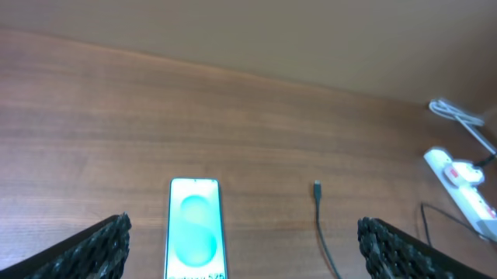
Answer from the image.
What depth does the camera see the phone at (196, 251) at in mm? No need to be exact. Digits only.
301

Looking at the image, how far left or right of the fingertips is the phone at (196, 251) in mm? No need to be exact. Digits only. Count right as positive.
-63

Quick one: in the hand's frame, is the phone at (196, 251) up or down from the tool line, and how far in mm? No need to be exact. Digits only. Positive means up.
-181

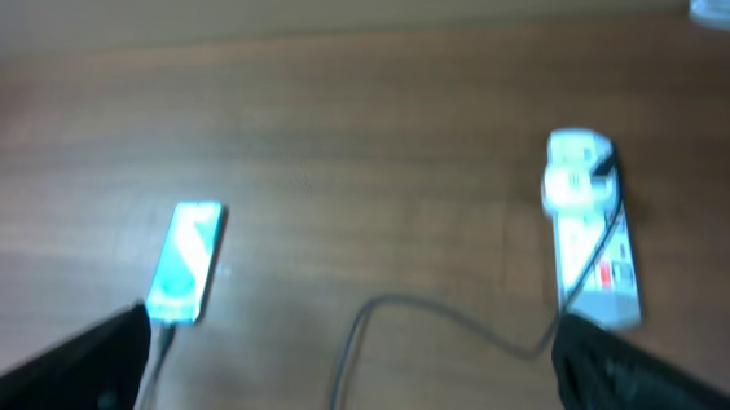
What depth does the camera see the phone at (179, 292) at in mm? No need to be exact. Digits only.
481

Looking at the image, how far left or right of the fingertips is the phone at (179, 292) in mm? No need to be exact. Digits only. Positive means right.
-201

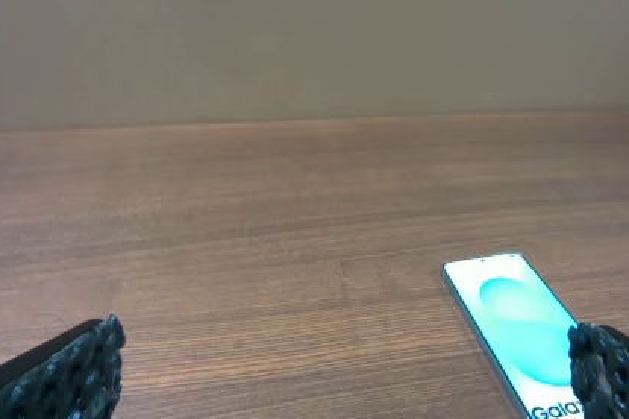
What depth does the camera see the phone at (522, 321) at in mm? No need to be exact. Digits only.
329

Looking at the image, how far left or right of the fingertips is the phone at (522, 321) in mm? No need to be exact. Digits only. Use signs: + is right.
+112

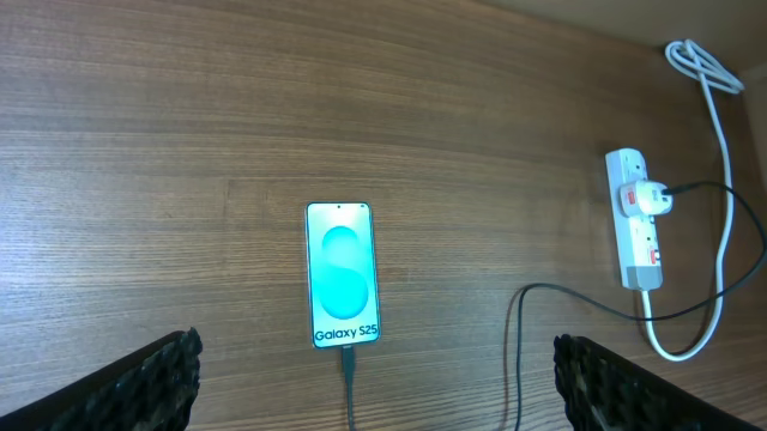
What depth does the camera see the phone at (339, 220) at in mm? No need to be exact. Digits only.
406

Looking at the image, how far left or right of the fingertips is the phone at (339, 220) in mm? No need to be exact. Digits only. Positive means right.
-46

